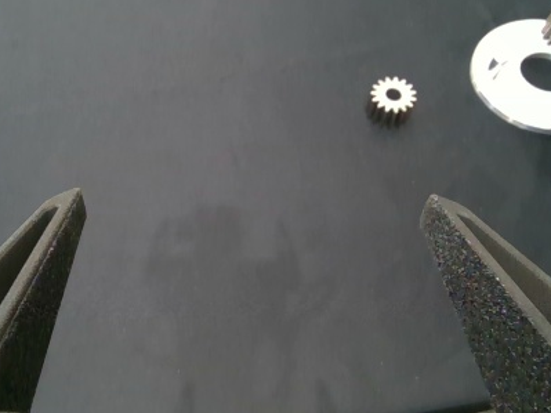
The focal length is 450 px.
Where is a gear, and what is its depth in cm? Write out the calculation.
Position in the image: (392, 94)
Endpoints: (384, 124), (399, 79)
Size in pixels = sqrt((399 - 384)^2 + (124 - 79)^2) = 47 px
True size: about 4.6 cm
Depth = focal length * true size / size in pixels = 450 * 4.6 / 47 = 44.0 cm
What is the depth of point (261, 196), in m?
0.423
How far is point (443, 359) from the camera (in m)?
0.355
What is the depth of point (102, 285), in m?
0.400
